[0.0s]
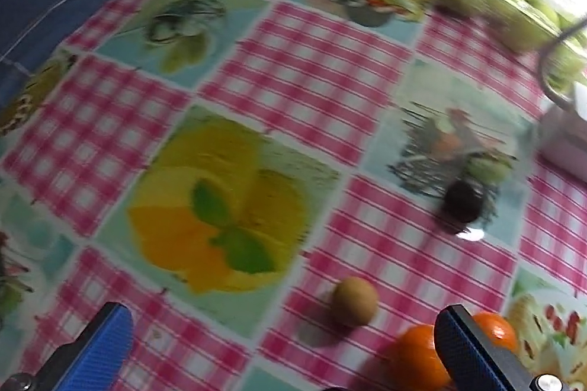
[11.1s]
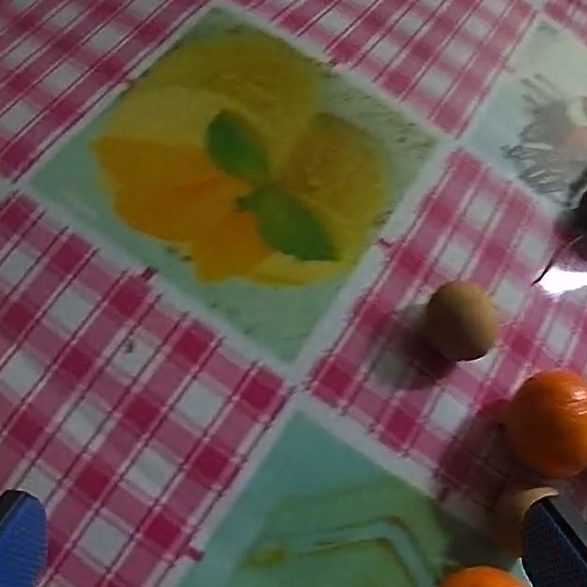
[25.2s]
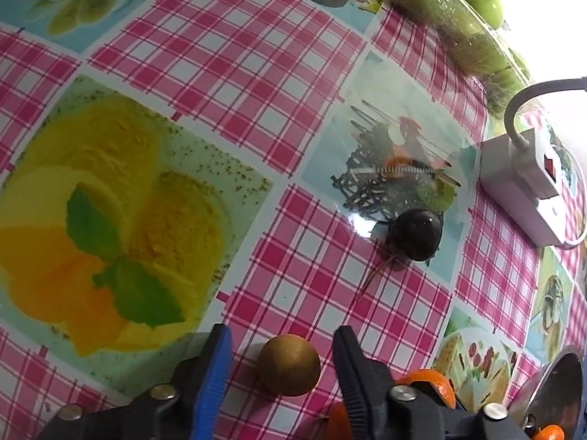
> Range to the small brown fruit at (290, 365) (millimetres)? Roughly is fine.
It's 113 millimetres away.
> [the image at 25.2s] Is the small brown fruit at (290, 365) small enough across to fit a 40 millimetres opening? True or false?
True
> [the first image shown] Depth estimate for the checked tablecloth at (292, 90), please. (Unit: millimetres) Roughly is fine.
Somewhere near 244 millimetres.
